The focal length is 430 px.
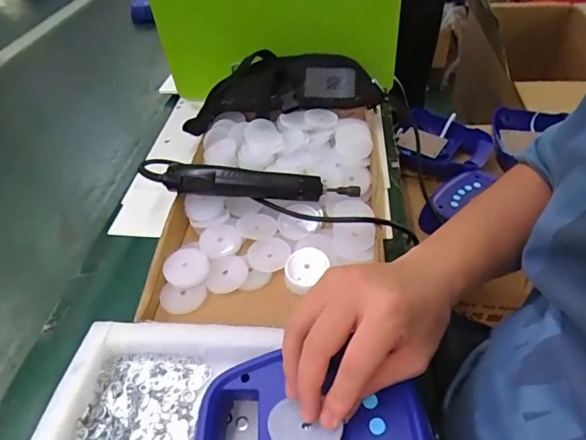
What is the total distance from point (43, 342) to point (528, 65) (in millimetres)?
1905

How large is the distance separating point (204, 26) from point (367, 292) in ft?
1.350

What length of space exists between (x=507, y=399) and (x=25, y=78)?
46.05 inches

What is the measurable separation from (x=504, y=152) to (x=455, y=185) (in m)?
0.169

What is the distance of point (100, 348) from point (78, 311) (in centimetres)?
10.6

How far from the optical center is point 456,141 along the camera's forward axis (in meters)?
0.836

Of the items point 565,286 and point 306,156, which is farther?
point 306,156

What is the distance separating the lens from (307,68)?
26.80 inches

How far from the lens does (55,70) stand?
1.105 meters

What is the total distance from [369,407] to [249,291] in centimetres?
21.0

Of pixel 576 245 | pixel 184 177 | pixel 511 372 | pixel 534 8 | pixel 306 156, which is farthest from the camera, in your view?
pixel 534 8

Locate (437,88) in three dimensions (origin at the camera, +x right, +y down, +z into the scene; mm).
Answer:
(726, -657, 2162)

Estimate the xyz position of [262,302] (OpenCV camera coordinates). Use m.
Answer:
(-0.033, 0.090, 0.469)

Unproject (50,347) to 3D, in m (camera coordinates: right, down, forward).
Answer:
(-0.252, 0.132, 0.447)

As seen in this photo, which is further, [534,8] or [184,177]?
[534,8]

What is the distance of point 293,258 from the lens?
0.494m

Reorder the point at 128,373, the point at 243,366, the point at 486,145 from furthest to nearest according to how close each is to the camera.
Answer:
the point at 486,145
the point at 128,373
the point at 243,366

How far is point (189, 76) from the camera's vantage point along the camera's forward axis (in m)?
1.060

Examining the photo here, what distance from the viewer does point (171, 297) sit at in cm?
48.6

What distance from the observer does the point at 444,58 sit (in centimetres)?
211.2

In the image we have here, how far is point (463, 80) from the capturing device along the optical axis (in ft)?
5.390

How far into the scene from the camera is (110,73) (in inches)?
46.81

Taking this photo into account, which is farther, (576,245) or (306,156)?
(306,156)
